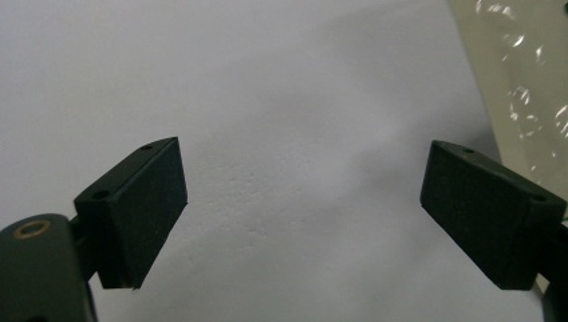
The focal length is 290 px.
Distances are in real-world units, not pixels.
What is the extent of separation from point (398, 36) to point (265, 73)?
0.10 m

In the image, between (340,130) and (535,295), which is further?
(340,130)

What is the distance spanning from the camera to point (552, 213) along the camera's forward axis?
0.204 feet

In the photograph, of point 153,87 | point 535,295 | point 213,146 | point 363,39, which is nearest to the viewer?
point 535,295

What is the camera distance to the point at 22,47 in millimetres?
188

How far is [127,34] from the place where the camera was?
0.20 metres

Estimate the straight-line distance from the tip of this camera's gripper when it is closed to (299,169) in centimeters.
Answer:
3.1

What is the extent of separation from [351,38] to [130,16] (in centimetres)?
15.6

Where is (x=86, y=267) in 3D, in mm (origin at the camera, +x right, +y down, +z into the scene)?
(-45, 24, 65)

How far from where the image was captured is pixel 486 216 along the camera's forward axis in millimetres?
74

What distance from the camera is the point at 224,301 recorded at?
0.11m

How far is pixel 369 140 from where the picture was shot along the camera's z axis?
0.496 feet

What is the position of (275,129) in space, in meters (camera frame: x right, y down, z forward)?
(-0.005, -0.017, 0.155)

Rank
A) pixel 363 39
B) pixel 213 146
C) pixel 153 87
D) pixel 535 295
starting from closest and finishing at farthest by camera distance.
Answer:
pixel 535 295 < pixel 213 146 < pixel 153 87 < pixel 363 39

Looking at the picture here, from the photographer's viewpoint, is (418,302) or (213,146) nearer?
(418,302)

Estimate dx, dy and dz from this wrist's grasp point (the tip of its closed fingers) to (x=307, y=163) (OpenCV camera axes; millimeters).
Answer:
(2, -1, 33)

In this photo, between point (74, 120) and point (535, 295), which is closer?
point (535, 295)

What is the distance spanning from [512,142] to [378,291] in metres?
0.10

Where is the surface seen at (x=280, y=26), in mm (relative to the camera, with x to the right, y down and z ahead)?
(-2, -93, 199)

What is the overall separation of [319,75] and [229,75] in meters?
0.05

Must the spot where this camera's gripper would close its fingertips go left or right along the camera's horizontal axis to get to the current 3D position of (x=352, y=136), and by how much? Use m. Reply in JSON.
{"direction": "right", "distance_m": 0.026}

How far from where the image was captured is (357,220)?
0.424 ft

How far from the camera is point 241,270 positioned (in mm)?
119

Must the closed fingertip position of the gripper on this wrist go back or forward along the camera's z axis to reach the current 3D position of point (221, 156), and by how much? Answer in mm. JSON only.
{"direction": "forward", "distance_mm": 34}

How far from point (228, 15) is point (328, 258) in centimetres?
17.7

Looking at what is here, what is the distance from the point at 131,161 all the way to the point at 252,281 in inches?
2.63

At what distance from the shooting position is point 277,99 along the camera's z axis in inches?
6.51
